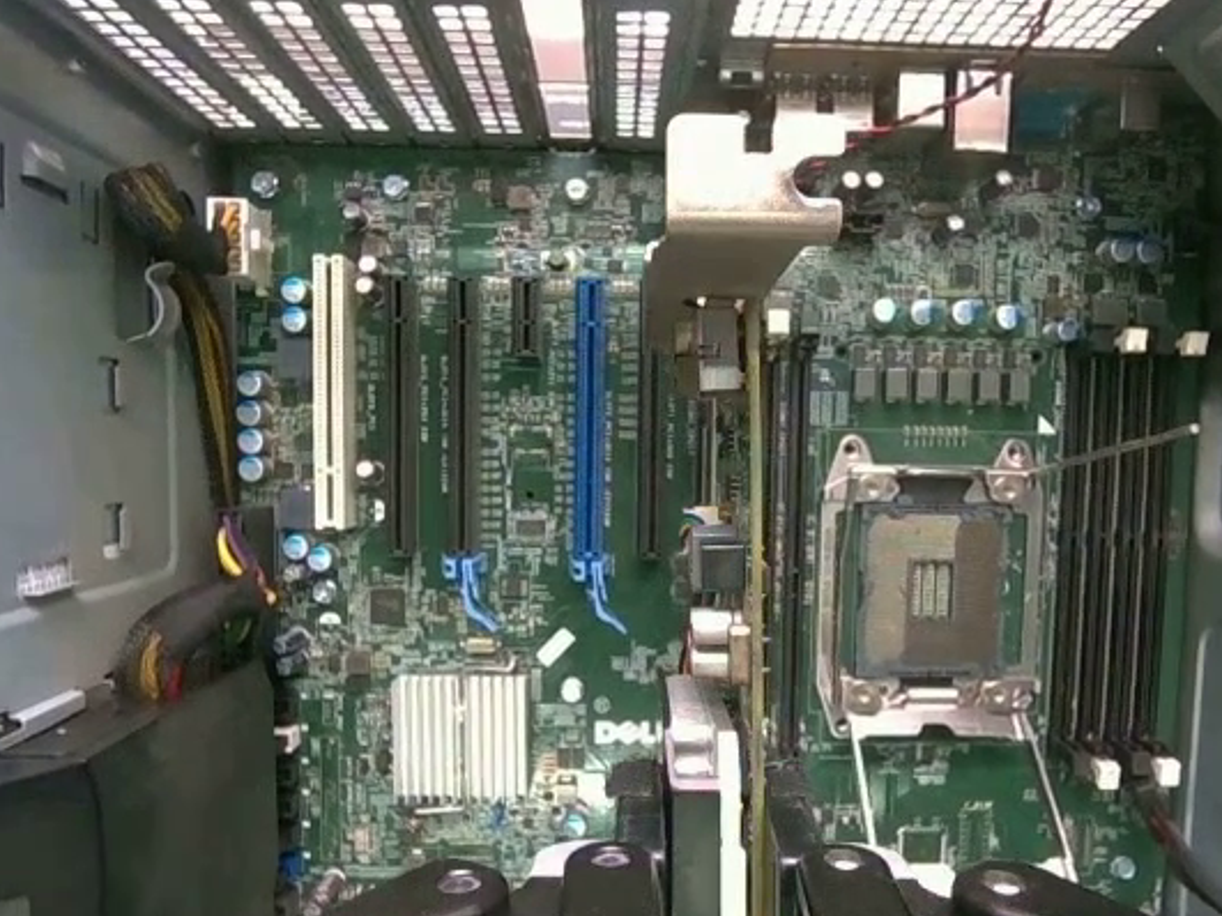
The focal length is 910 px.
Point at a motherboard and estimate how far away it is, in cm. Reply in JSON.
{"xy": [493, 477], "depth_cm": 30.3}
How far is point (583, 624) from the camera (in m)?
0.31
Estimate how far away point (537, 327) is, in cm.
29.4
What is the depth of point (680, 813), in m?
0.13
